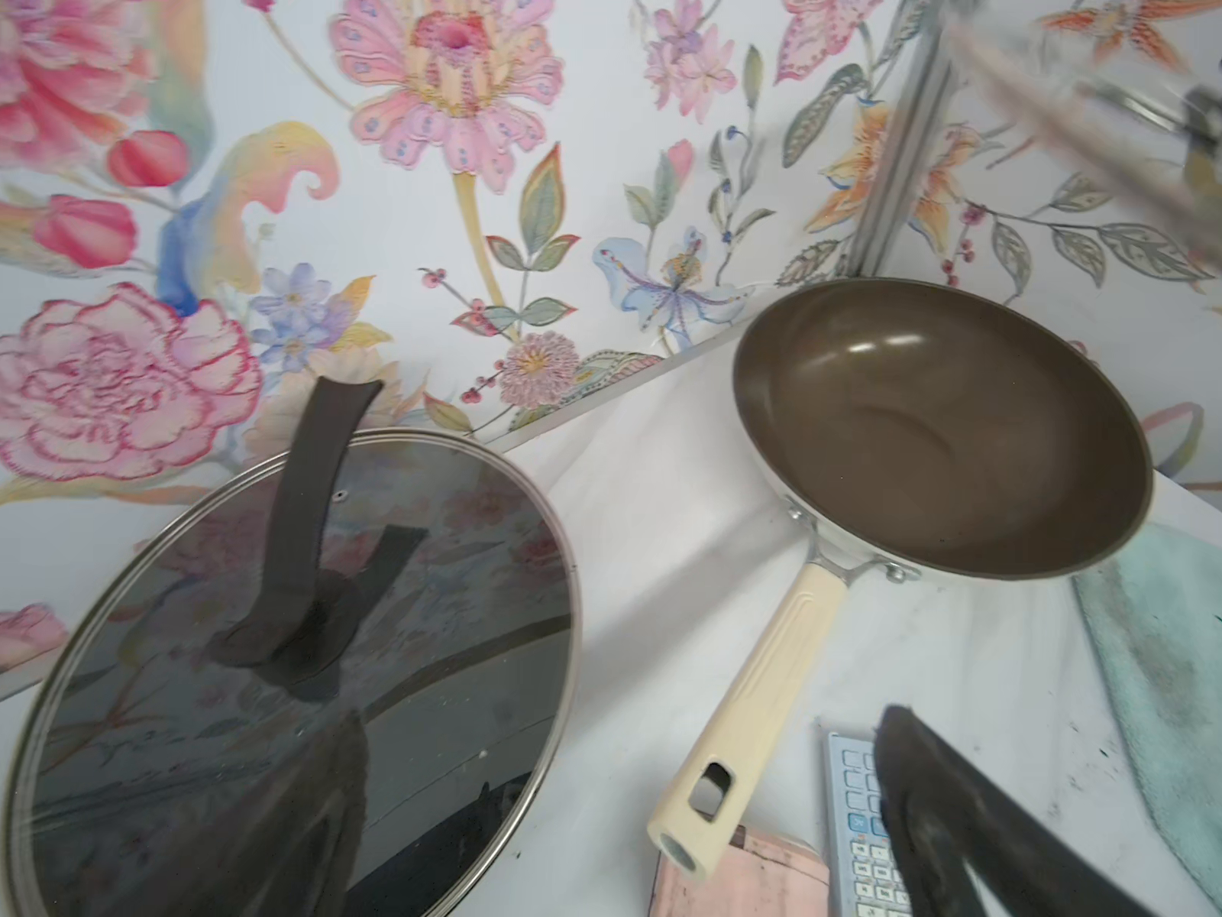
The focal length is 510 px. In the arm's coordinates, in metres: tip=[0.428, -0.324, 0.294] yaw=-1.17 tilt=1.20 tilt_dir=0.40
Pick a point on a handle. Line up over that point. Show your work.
Handle: pixel (731, 753)
Where the gripper would land: (630, 873)
Offset right in the image ≈ 0.046 m
Offset up in the image ≈ 0.032 m
Image right, in the arm's axes = (cos(yaw), sin(yaw)) = (cos(-1.17), sin(-1.17)) = (0.390, -0.921)
Image up, in the arm's axes = (-sin(yaw), cos(yaw)) = (0.921, 0.390)
Move = offset right · image right + offset up · image up = 0.046 · (0.390, -0.921) + 0.032 · (0.921, 0.390) = (0.047, -0.030) m
Target = tip + move = (0.428, -0.324) + (0.047, -0.030) = (0.475, -0.354) m
Length of the move = √(0.047² + (-0.030)²) = 0.056 m
Lined up before moving (within 0.02 m)? 0.056 ≥ 0.02, so no
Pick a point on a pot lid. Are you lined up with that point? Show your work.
Pot lid: pixel (338, 701)
Where the gripper would land: (630, 873)
Offset right in the image ≈ -0.167 m
Offset up in the image ≈ 0.069 m
Image right, in the arm's axes = (cos(yaw), sin(yaw)) = (cos(-1.17), sin(-1.17)) = (0.390, -0.921)
Image up, in the arm's axes = (-sin(yaw), cos(yaw)) = (0.921, 0.390)
Move = offset right · image right + offset up · image up = -0.167 · (0.390, -0.921) + 0.069 · (0.921, 0.390) = (-0.002, 0.181) m
Target = tip + move = (0.428, -0.324) + (-0.002, 0.181) = (0.426, -0.143) m
Length of the move = √((-0.002)² + 0.181²) = 0.181 m
Lined up (within 0.02 m)? 0.181 ≥ 0.02, so no
